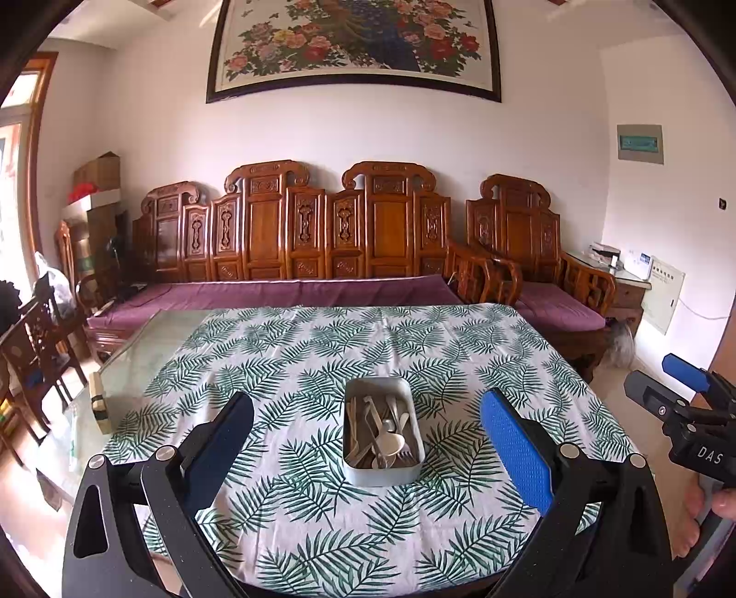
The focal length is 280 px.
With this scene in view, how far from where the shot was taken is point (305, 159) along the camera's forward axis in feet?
4.61

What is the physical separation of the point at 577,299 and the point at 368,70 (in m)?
1.77

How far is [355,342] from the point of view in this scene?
75.0cm

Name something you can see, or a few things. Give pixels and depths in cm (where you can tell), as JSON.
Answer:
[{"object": "bare glass table strip", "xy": [138, 350]}, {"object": "armchair", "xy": [543, 276], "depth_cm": 156.4}, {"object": "small block", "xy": [99, 403]}, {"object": "leaf-print tablecloth", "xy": [295, 350], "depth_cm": 71.1}, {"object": "grey metal tin", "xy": [382, 433], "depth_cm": 45.8}]

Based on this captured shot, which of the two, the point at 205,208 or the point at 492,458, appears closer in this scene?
the point at 492,458

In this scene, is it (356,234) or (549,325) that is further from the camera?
(356,234)

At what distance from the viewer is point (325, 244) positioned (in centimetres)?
150.4

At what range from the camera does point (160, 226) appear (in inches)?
56.21

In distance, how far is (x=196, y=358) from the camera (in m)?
0.65

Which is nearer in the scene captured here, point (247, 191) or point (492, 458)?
point (492, 458)

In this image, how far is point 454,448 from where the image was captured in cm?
44.0

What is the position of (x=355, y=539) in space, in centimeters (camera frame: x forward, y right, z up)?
(29.3, -1.7, -30.6)

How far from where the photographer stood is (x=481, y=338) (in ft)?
2.53

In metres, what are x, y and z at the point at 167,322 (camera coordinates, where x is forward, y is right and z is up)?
(0.816, -0.706, -0.033)

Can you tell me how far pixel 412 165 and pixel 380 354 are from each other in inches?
46.47

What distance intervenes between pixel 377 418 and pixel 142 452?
18.32 inches

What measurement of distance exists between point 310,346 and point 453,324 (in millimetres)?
435

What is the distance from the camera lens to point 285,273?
153.1 cm
